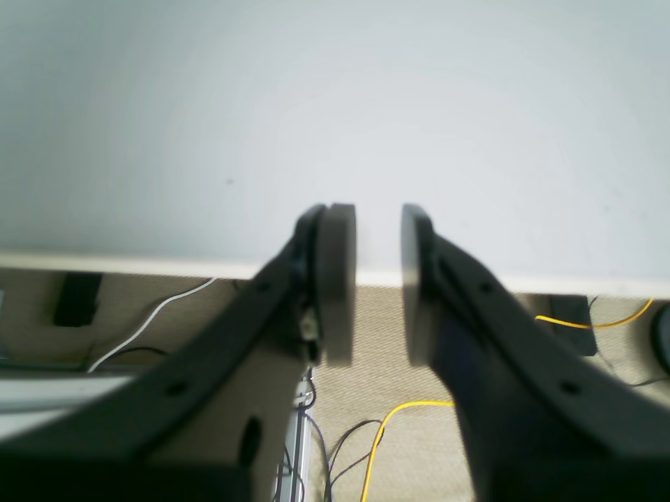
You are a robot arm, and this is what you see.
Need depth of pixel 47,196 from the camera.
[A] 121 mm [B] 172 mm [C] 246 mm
[B] 172 mm
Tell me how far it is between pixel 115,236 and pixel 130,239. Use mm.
6 mm
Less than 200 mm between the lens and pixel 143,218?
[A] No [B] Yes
[B] Yes
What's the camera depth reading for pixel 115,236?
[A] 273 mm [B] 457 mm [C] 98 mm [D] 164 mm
[D] 164 mm
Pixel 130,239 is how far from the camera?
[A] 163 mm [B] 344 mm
[A] 163 mm
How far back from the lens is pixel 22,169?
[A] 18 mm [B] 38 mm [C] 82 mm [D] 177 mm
[D] 177 mm
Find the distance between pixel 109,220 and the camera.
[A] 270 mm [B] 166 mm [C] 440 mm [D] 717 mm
[B] 166 mm
